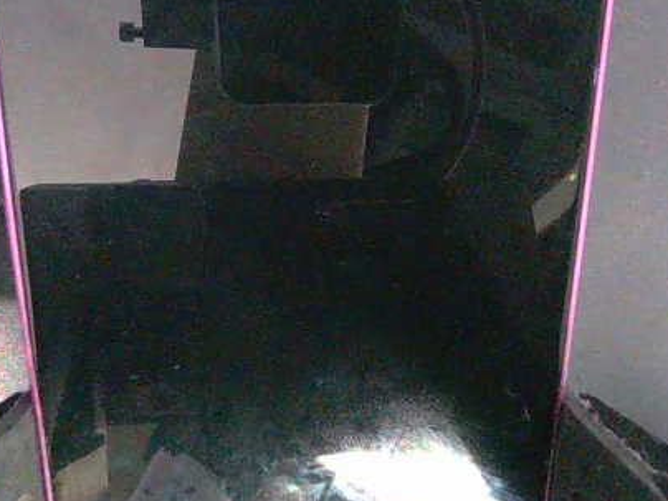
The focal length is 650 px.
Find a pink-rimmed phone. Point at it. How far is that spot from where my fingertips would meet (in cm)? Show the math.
Where the fingertips would meet: at (301, 428), depth ≈ 9.6 cm
Pink-rimmed phone: at (298, 40), depth ≈ 7.3 cm
Ahead = object depth − fingertip depth = 7.3 − 9.6 = -2.3 cm
Right of the fingertips ≈ -0.1 cm
Down from the fingertips ≈ -5.1 cm
Total distance = √(ahead² + right² + down²) = √((-2.3)² + (-0.1)² + (-5.1)²) = 5.6 cm
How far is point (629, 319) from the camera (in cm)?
19.3
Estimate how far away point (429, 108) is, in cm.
7.6
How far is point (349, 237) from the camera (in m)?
0.079
